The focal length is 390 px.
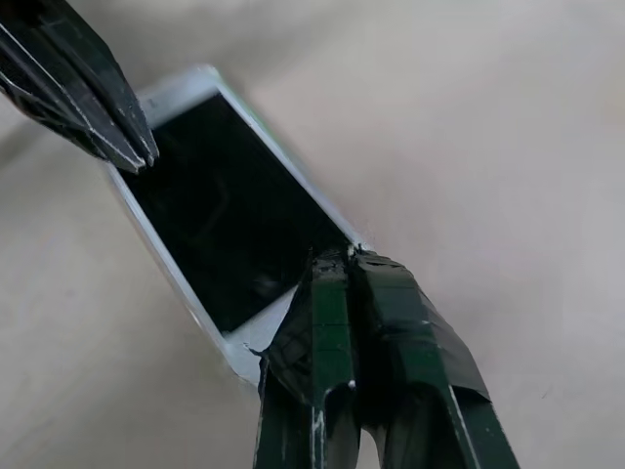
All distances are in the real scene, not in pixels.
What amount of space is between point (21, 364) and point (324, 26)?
18.0cm

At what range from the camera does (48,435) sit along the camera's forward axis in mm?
118

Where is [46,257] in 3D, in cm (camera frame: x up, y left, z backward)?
(-0.9, 9.5, -13.9)

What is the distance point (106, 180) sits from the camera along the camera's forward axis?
0.482ft

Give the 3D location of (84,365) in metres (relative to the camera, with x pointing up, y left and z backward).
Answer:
(-0.044, 0.073, -0.125)

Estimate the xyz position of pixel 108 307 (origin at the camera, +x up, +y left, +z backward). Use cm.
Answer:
(-2.5, 6.8, -13.2)

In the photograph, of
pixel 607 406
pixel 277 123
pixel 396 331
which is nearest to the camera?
pixel 396 331

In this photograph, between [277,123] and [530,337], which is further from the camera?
[277,123]

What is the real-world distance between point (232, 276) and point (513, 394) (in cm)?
9.6

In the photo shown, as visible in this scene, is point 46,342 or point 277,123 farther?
point 277,123

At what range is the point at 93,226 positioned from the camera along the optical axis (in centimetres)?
14.2

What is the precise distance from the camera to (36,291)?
0.135 m

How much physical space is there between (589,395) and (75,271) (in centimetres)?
17.4

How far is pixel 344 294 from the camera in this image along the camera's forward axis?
0.223ft

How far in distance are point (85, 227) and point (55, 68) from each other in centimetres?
5.5

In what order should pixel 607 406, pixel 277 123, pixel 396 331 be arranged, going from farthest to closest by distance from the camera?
pixel 277 123 > pixel 607 406 > pixel 396 331

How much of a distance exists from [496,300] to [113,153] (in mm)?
135

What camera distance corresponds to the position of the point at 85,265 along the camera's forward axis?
0.451 ft

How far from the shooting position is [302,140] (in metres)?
0.153

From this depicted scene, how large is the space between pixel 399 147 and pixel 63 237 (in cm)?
13.2

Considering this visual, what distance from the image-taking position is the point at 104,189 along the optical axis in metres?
0.146

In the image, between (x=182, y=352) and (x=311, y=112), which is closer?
(x=182, y=352)

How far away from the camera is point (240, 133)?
0.507 feet
